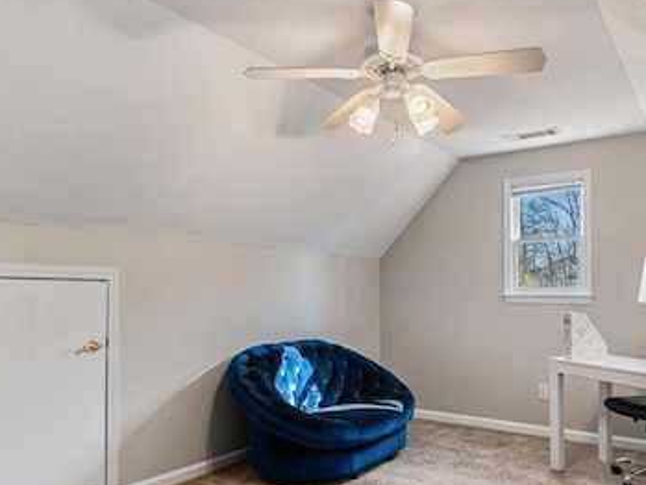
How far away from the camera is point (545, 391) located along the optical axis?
14.4 feet

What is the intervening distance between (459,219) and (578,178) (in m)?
1.07

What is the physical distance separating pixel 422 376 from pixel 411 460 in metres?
1.40

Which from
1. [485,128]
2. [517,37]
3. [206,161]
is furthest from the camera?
[485,128]

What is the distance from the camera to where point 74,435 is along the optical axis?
3060 millimetres

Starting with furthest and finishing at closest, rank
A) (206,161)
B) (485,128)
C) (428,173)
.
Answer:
(428,173) > (485,128) > (206,161)

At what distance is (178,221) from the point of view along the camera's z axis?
11.8ft

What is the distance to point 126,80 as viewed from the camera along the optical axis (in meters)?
2.70

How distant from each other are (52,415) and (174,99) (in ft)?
5.76

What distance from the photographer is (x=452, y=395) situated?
4981 millimetres

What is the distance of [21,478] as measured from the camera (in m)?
2.81

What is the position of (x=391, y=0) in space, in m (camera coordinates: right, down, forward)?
(0.24, -0.82, 1.96)

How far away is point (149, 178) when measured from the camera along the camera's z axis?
3.20 metres

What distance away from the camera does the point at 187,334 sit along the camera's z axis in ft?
12.2

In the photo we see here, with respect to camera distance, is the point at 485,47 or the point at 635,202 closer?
the point at 485,47

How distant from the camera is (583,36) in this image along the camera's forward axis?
8.45ft

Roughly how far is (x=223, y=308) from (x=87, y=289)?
1.00 meters

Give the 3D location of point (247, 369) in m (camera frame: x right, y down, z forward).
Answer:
(-0.49, 0.84, 3.66)

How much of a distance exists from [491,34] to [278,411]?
92.2 inches

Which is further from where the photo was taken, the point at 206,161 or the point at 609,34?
the point at 206,161

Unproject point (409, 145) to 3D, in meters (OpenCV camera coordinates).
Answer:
(0.69, -0.74, 4.34)

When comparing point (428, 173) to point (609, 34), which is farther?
point (428, 173)

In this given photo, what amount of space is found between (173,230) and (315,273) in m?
1.52
